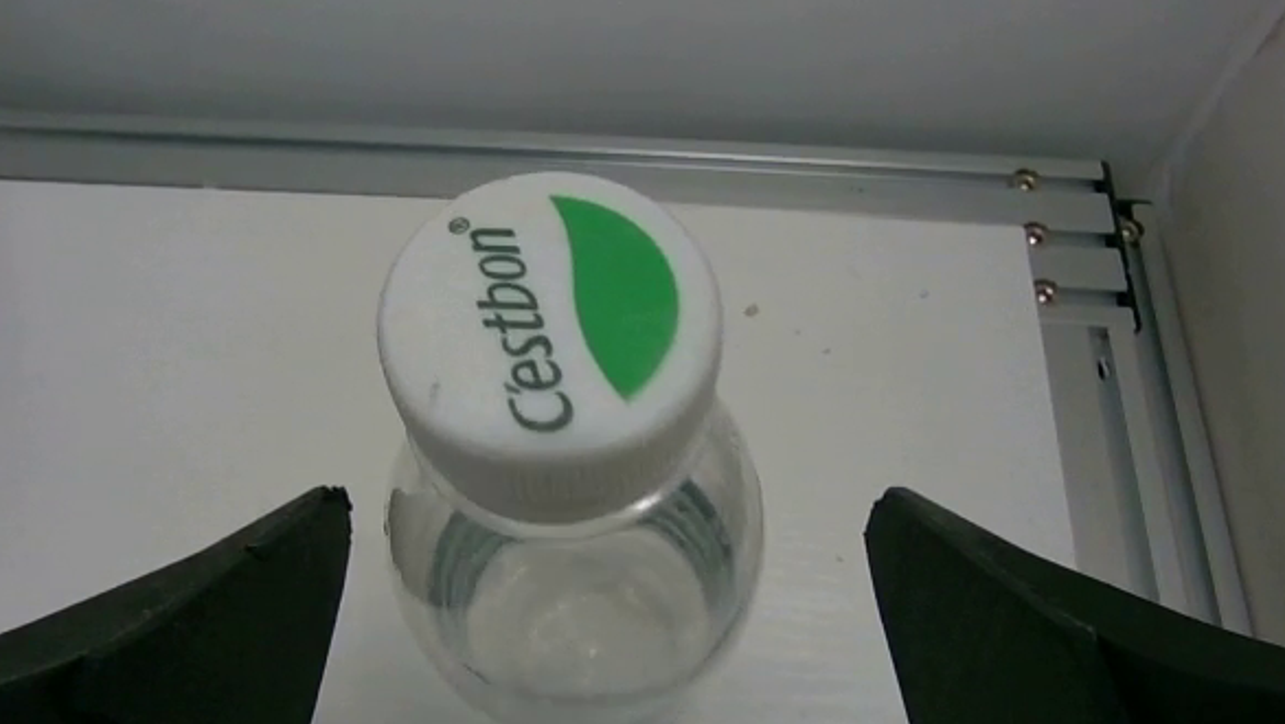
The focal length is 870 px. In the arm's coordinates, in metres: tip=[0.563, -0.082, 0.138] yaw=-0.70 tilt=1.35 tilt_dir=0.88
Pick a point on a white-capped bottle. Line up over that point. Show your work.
White-capped bottle: pixel (575, 507)
Spot straight below the gripper: (607, 513)
Error right in the image: about 0.000 m
Error up in the image: about -0.023 m
Image right, in the arm's axes = (cos(yaw), sin(yaw)) = (cos(-0.70), sin(-0.70)) = (0.765, -0.644)
Image up, in the arm's axes = (-sin(yaw), cos(yaw)) = (0.644, 0.765)
Move = error right * image right + error up * image up = 0.000 * (0.765, -0.644) + (-0.023) * (0.644, 0.765) = (-0.015, -0.018) m
New position = tip + move = (0.563, -0.082) + (-0.015, -0.018) = (0.548, -0.100) m
Length of the move = sqrt((-0.015)^2 + (-0.018)^2) = 0.023 m
Lined up already (within 0.02 m)? 0.023 >= 0.02, so no
